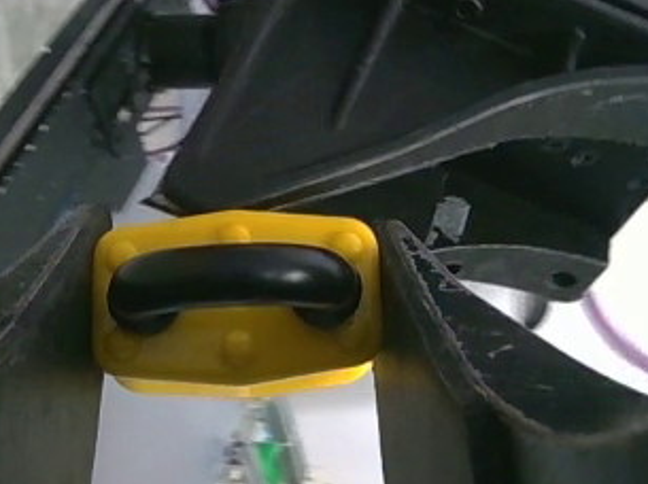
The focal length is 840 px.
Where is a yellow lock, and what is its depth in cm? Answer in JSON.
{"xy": [232, 351], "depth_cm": 12.4}
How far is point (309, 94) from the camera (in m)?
0.163
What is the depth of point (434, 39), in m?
0.180
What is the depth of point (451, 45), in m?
0.180
